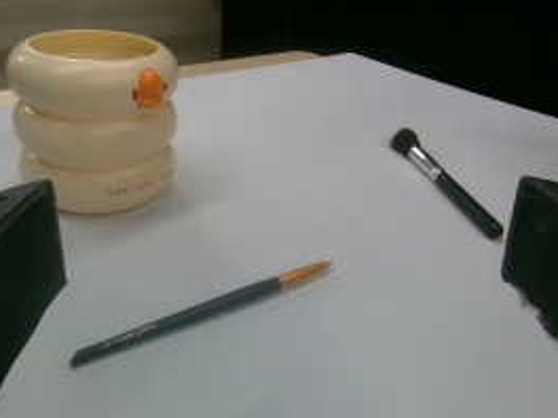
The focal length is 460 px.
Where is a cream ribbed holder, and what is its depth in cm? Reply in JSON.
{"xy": [91, 77], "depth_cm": 24.9}
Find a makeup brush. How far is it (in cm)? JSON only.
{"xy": [406, 144], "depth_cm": 41.5}
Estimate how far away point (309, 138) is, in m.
0.433
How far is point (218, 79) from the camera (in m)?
0.566
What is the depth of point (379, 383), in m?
0.204
